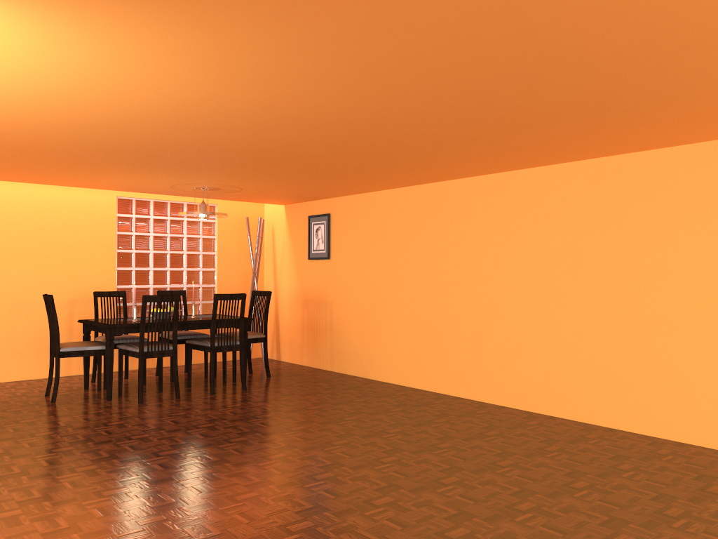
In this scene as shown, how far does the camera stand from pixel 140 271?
626cm

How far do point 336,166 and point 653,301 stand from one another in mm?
2213

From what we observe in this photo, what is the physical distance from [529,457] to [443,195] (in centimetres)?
237

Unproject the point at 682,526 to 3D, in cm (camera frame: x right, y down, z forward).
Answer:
(124, 99, 239)

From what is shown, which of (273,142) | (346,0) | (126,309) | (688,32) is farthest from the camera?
(126,309)

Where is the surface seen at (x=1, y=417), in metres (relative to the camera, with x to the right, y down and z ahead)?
(-2.39, 0.98, 4.15)

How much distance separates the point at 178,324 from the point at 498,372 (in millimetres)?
2553

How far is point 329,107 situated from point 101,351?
304cm

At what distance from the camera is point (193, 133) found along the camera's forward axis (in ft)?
11.0

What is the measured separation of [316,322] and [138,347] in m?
2.09

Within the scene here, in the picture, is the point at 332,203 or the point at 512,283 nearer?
the point at 512,283

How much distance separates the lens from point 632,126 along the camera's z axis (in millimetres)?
3147

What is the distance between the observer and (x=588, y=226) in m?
4.04

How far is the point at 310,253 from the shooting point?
6423 millimetres

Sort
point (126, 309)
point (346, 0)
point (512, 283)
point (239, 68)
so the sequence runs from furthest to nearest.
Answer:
point (126, 309) → point (512, 283) → point (239, 68) → point (346, 0)

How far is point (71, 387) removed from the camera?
17.2 ft

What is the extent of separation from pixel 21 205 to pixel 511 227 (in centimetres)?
427

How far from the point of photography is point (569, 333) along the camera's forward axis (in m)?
4.14

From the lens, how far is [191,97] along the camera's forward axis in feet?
8.72

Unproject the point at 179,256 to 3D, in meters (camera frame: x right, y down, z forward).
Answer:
(-1.88, -0.14, 6.53)

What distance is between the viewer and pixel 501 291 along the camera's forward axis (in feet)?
15.0

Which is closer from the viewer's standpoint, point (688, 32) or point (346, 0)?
point (346, 0)
